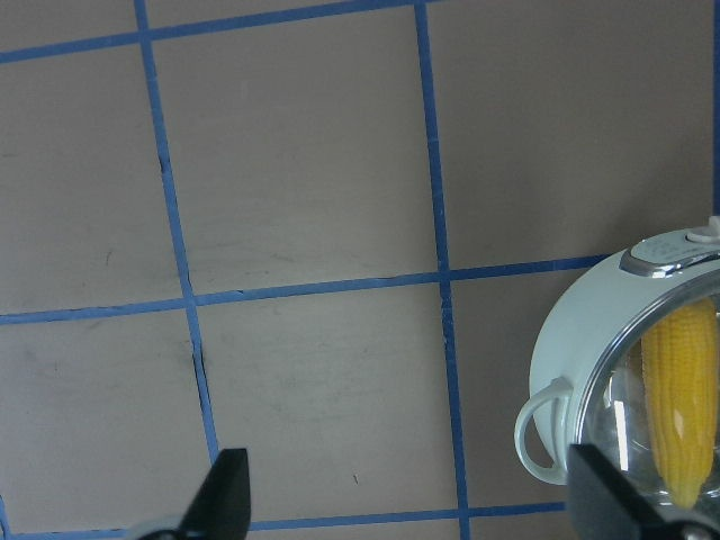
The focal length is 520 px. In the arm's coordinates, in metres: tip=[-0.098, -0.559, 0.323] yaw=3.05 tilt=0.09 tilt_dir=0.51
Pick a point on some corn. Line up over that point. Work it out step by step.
Corn: at (681, 343)
Going straight down, the gripper lands at: (401, 281)
Gap right in the picture ≈ 0.201 m
Gap up in the picture ≈ -0.029 m
Picture right, in the arm's axes = (cos(yaw), sin(yaw)) = (cos(3.05), sin(3.05)) = (-0.996, 0.091)
Picture up, in the arm's axes = (-sin(yaw), cos(yaw)) = (-0.091, -0.996)
Move = gap right × picture right + gap up × picture up = 0.201 × (-0.996, 0.091) + (-0.029) × (-0.091, -0.996) = (-0.198, 0.047) m
Goal = tip + move = (-0.098, -0.559) + (-0.198, 0.047) = (-0.296, -0.512) m
Length of the move = √((-0.198)² + 0.047²) = 0.204 m
Lined up before the move (within 0.02 m)? 0.204 ≥ 0.02, so no
